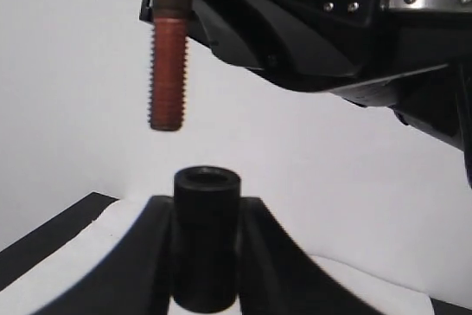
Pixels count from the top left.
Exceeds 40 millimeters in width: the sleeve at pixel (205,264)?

No

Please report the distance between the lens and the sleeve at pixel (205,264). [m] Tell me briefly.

The depth of the sleeve at pixel (205,264) is 0.101 meters.

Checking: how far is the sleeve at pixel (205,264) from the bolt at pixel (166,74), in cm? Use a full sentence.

The actual distance between the sleeve at pixel (205,264) and the bolt at pixel (166,74) is close to 4.5 centimeters.

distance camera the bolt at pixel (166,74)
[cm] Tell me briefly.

The depth of the bolt at pixel (166,74) is 9.3 centimeters.

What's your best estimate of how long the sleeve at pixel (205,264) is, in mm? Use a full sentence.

The true length of the sleeve at pixel (205,264), not its pixel size, is 34 millimeters.

